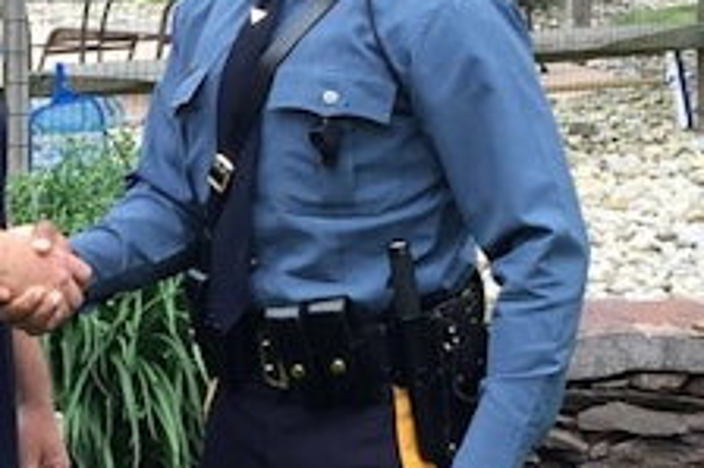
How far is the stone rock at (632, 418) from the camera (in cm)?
566.8
